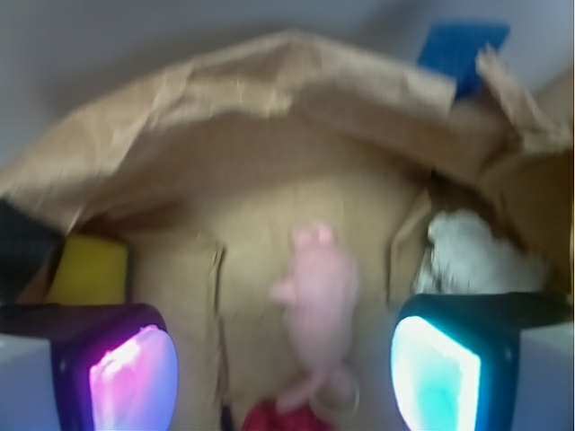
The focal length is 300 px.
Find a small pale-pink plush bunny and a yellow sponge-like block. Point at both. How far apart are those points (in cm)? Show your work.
Small pale-pink plush bunny: pixel (318, 294), depth ≈ 14.4 cm
Yellow sponge-like block: pixel (91, 276), depth ≈ 14.8 cm
Difference across the image ≈ 11.6 cm
Depth difference = 14.8 - 14.4 = 0.4 cm
Distance = sqrt(difference across the image^2 + depth difference^2) = sqrt(11.6^2 + 0.4^2) = 11.6 cm
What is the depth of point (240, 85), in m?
0.100
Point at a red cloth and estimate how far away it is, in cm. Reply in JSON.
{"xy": [262, 417], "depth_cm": 14.4}
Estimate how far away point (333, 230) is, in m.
0.182
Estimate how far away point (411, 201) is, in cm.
18.6
